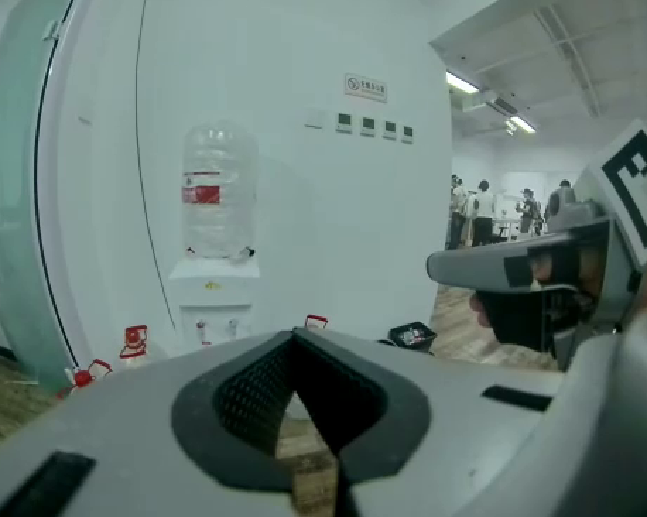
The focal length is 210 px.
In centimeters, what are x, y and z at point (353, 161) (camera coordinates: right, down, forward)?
(15.8, -46.8, 97.6)

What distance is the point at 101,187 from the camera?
56.8cm

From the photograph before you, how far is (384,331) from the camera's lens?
1379mm

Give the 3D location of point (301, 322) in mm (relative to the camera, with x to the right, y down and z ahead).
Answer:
(-110, 341, 1118)

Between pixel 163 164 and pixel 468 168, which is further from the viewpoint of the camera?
pixel 468 168

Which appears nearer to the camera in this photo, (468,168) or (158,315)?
(158,315)

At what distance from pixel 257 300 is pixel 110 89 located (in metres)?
1.084

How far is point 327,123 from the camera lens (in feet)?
2.853

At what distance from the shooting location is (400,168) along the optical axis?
3.564 ft

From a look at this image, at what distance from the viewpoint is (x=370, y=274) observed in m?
1.198

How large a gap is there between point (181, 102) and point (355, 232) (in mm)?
1008

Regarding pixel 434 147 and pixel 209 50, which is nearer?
pixel 209 50

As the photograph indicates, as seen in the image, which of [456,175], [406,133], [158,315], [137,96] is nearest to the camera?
[137,96]

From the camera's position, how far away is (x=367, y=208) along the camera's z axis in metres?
1.075

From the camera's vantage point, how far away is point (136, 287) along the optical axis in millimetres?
749

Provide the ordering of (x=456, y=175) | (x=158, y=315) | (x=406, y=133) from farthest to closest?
(x=456, y=175)
(x=406, y=133)
(x=158, y=315)

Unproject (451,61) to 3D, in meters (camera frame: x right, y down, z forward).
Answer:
(2.217, -3.025, 2.347)

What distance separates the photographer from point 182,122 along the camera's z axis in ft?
2.083

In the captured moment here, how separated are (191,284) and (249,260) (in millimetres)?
240

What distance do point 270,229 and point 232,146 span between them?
0.423 metres

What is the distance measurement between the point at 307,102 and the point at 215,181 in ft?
1.956

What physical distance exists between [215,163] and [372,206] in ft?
2.591

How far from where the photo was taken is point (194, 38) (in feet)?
1.688
